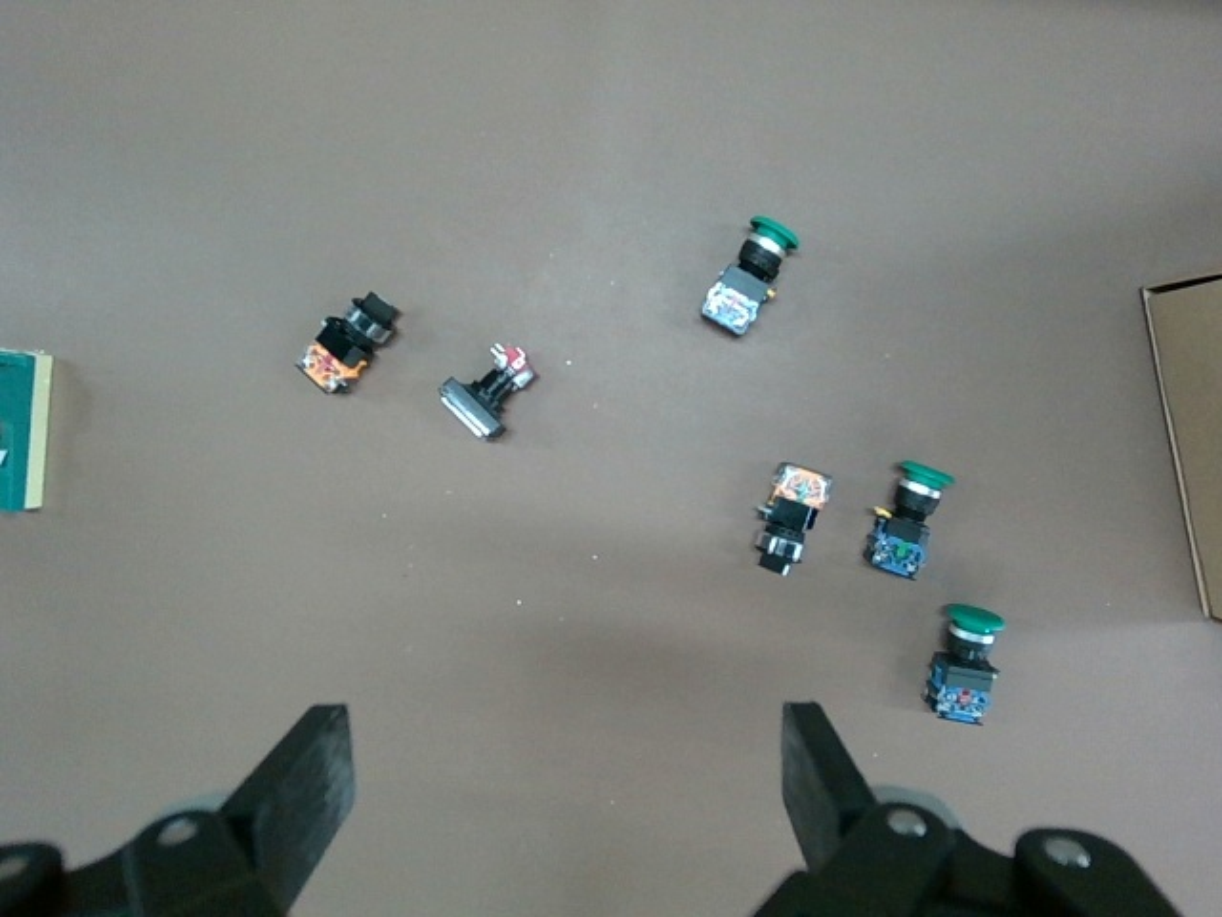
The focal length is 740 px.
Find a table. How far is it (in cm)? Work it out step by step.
Location: (566, 774)
Edge pixels: (71, 458), (1167, 458)
Size in pixels = 1167 - 71 = 1096 px
Real size ≈ 81.9 cm
Distance = focal length × real size / size in pixels = 740 × 81.9 / 1096 = 55.3 cm
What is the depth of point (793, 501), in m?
0.516
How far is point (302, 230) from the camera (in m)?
0.550
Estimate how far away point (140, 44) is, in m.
0.549
